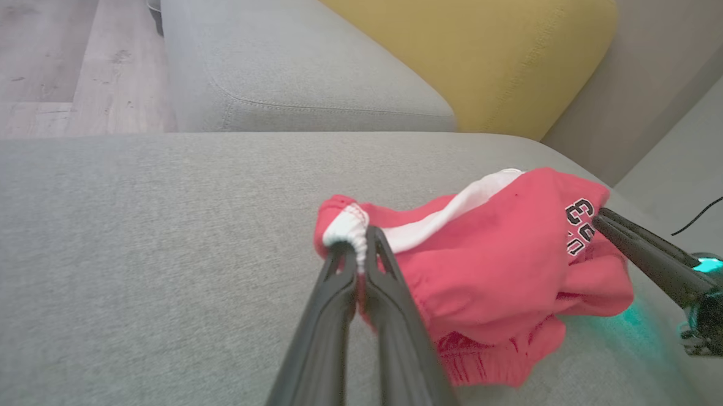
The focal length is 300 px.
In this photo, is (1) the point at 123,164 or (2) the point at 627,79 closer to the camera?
(1) the point at 123,164

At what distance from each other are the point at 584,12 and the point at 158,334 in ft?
2.829

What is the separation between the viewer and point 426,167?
1.167ft

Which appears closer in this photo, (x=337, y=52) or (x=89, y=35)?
(x=337, y=52)

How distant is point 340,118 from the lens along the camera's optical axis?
21.30 inches

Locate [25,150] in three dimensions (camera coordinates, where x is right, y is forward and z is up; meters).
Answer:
(-0.252, 0.211, 0.040)

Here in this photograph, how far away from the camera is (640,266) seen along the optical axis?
22.5 cm

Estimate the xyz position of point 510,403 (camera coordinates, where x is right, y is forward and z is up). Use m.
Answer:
(0.091, 0.176, -0.122)

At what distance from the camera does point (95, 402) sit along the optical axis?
0.387 ft

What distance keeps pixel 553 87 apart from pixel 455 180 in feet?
1.861

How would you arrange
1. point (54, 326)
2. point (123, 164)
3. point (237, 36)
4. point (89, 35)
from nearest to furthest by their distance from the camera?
point (54, 326) → point (123, 164) → point (237, 36) → point (89, 35)

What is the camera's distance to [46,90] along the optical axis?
2.706ft

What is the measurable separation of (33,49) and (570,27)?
1598mm

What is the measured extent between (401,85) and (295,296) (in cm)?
59.7

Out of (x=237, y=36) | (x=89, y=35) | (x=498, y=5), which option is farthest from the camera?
(x=89, y=35)

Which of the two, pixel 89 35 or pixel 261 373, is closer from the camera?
pixel 261 373

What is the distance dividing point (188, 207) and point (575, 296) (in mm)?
273

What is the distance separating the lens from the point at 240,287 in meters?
0.176

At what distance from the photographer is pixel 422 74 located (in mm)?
859

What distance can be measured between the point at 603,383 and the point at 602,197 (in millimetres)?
153

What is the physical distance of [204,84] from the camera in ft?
1.569

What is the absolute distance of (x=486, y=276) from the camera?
120 mm

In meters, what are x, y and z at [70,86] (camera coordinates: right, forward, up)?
(-0.887, 0.871, 0.357)
